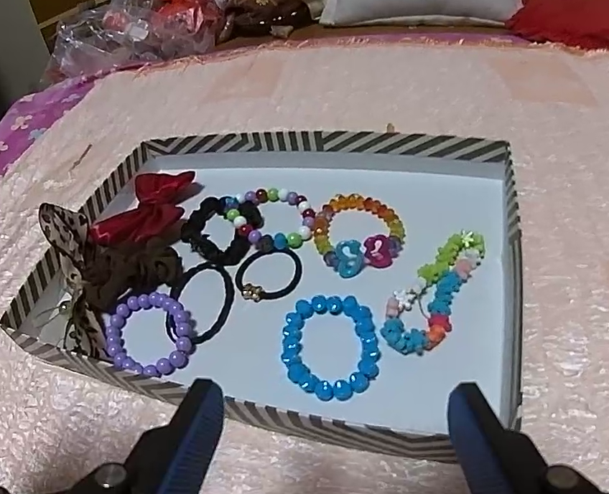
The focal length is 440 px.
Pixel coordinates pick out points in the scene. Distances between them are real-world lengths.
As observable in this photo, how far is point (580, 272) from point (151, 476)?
0.868 ft

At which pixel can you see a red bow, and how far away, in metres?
(151, 208), 0.338 metres

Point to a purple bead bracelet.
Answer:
[151, 334]

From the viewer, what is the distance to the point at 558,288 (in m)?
0.23

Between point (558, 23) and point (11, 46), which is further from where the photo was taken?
point (11, 46)

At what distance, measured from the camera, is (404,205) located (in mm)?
309

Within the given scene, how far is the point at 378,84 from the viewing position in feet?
1.57

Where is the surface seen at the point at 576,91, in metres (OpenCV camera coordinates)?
(0.299, -0.180, 0.401)

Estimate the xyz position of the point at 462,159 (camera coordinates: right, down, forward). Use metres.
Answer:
(0.117, -0.067, 0.312)

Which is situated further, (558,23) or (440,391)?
(558,23)

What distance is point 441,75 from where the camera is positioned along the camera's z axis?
472 mm

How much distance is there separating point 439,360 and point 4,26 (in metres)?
1.77

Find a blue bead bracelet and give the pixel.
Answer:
(330, 348)

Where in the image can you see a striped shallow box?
(323, 140)

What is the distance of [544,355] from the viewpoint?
0.676ft

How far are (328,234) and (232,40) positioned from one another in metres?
0.74

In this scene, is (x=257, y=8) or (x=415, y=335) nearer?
(x=415, y=335)

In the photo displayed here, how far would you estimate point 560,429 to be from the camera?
0.575 ft

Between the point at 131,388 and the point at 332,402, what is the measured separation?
0.12 metres

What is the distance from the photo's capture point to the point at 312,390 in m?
0.22

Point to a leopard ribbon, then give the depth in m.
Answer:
[64, 233], 0.298 m

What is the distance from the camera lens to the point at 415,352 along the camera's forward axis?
0.23 metres
